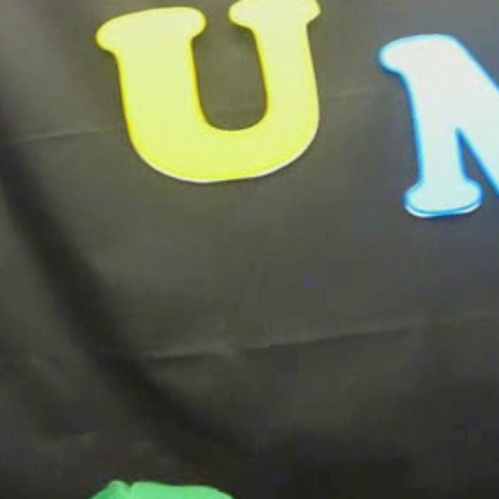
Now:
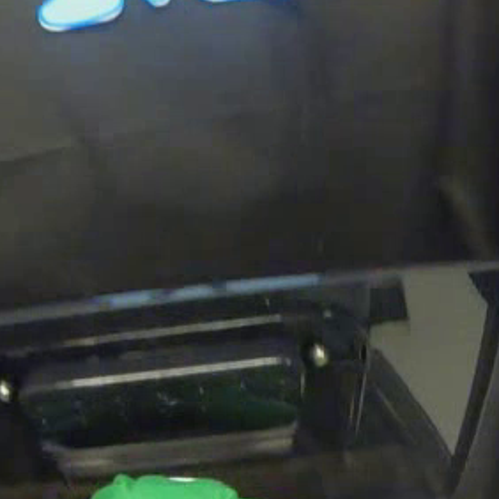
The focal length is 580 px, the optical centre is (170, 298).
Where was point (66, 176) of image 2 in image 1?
[414, 349]
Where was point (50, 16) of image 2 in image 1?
[416, 202]
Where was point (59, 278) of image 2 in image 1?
[387, 436]
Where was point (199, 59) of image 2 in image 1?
out of view
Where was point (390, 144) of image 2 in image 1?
out of view
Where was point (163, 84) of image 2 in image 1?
out of view
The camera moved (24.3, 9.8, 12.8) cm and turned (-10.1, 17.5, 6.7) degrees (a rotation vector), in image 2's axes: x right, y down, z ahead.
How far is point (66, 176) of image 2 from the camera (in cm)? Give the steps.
Match in image 1: (414, 349)
Lens distortion: too large to triangulate
Depth by eye ≈ 76.0 cm
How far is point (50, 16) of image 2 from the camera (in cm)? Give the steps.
Match in image 1: (416, 202)
Lens distortion: too large to triangulate
Depth by eye ≈ 67.3 cm
